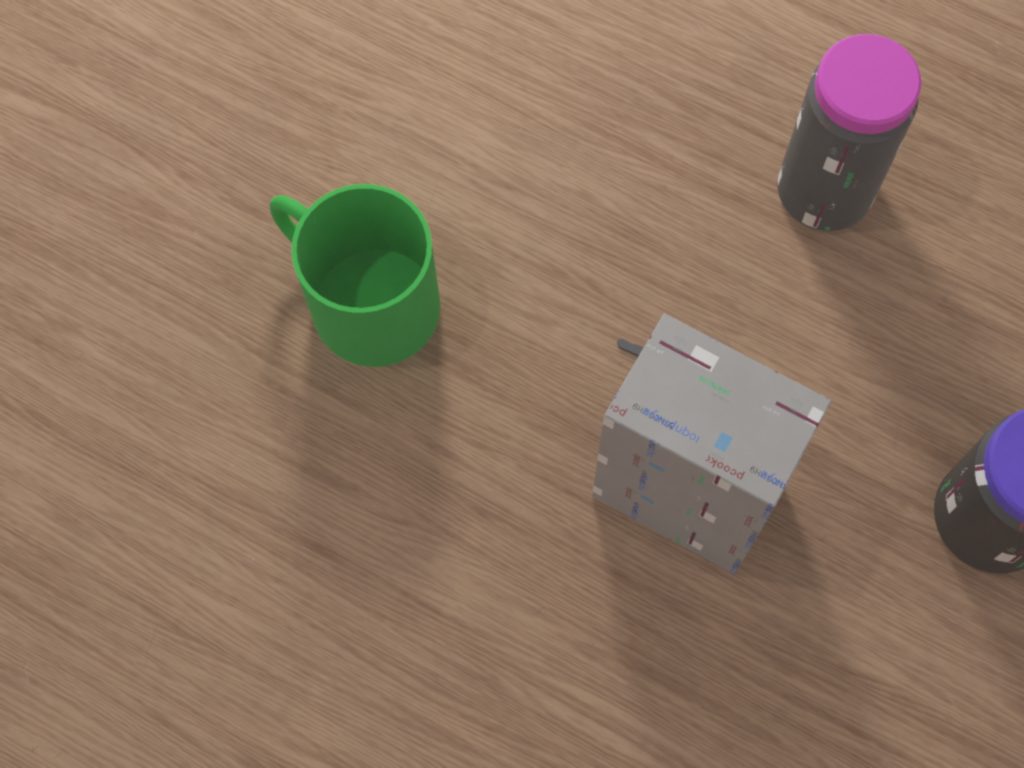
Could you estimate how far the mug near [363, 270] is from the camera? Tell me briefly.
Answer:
Around 102.7 cm.
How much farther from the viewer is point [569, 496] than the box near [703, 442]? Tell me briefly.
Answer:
My estimate is 16.4 cm.
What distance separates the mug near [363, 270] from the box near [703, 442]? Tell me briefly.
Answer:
Close to 30.9 cm.
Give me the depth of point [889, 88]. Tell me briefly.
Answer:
Close to 90.4 cm.
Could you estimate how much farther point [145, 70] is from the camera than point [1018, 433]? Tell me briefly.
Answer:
It's 21.8 cm farther away.
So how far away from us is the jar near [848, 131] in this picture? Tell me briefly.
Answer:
Estimated at 91.3 cm.
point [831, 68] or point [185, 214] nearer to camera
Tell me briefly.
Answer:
Point [831, 68], by the look of it.
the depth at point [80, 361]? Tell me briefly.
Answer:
The depth is 101.3 cm.
